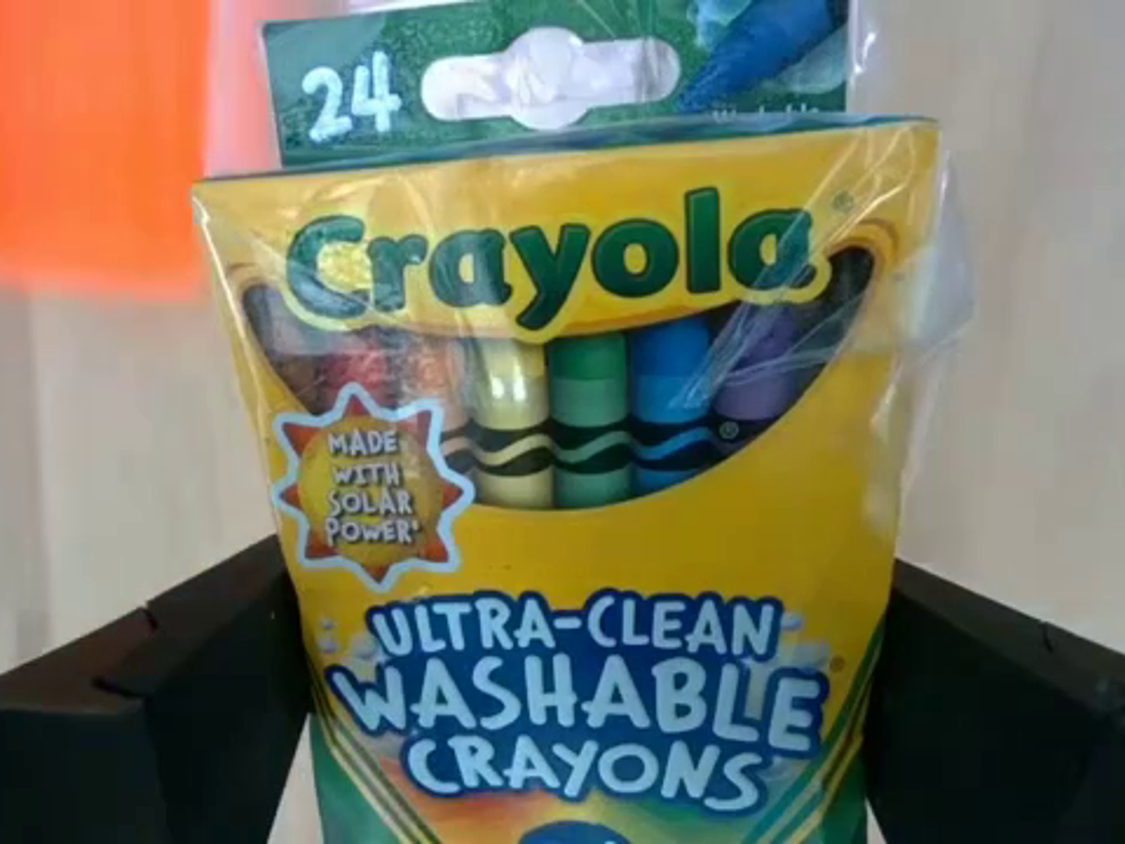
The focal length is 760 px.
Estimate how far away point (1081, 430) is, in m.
0.197
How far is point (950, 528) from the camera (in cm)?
20.6
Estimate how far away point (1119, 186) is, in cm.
18.7
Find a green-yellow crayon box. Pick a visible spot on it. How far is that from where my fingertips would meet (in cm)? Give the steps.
Where the fingertips would meet: at (569, 562), depth ≈ 11.0 cm
Green-yellow crayon box: at (573, 329), depth ≈ 7.2 cm
Forward = object depth - fingertip depth = 7.2 - 11.0 = -3.8 cm
Right of the fingertips ≈ -0.3 cm
Down from the fingertips ≈ -2.9 cm
Straight-line distance = √(forward² + right² + down²) = √((-3.8)² + (-0.3)² + (-2.9)²) = 4.8 cm
